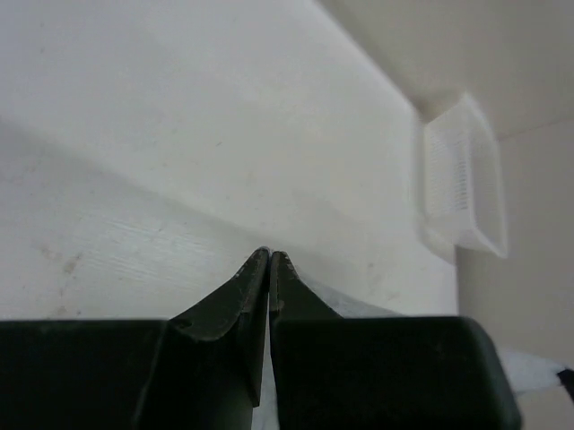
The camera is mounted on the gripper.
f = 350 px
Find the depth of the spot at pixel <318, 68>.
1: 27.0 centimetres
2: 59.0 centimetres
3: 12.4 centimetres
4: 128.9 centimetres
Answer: 2
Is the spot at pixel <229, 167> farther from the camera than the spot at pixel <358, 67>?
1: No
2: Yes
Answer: 1
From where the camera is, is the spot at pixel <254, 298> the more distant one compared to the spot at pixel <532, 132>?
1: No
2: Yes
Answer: 1
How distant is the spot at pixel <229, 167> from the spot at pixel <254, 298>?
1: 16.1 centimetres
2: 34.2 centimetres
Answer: 2
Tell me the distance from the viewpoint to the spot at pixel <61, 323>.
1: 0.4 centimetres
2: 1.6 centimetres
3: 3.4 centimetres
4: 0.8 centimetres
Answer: 3
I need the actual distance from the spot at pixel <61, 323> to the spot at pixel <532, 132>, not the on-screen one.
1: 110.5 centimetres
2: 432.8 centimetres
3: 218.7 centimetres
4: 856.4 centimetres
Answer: 1
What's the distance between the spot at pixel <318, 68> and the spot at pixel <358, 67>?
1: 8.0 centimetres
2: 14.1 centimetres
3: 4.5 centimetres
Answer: 2
